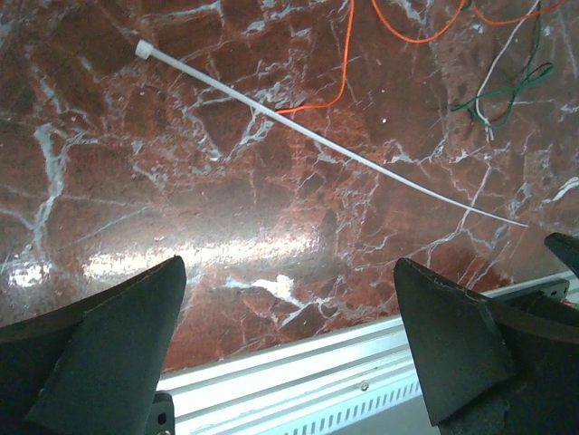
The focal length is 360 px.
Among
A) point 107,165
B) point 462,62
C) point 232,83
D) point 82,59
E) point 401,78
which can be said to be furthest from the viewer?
point 462,62

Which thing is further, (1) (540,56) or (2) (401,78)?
(1) (540,56)

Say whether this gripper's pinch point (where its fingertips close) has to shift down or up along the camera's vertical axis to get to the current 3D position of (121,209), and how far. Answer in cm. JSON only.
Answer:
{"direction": "up", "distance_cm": 2.4}

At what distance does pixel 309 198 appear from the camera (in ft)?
0.971

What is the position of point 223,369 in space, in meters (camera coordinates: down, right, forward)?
(0.129, -0.058, 0.303)

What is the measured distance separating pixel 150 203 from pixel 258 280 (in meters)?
0.108

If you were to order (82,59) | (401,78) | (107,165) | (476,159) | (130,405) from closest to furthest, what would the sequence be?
(130,405) → (82,59) → (107,165) → (401,78) → (476,159)

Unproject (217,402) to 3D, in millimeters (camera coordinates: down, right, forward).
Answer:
(162, -64, 310)

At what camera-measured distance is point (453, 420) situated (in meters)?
0.095

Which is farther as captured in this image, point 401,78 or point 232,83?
point 401,78

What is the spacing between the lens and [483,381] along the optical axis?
80 mm

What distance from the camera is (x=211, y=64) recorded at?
0.755ft

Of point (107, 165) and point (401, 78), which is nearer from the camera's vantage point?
point (107, 165)

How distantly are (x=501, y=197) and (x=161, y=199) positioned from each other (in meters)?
0.388

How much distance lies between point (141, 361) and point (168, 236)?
0.501 ft

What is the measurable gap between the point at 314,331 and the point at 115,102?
0.255 m

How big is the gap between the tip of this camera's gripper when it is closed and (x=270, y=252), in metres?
0.144

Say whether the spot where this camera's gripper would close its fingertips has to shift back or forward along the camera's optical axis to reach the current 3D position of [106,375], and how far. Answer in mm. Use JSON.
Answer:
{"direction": "back", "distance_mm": 64}

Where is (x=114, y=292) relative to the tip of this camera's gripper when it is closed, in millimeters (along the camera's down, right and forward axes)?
(3, -45, -48)

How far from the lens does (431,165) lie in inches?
13.82

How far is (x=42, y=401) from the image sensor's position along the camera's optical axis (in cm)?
6.5

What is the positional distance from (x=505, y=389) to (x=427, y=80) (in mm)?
304

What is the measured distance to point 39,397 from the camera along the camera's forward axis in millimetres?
64

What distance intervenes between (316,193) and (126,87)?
0.521 ft

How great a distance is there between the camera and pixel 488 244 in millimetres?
438

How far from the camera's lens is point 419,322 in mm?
120

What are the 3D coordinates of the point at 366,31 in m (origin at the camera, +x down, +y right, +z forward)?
(-0.147, 0.060, 0.276)
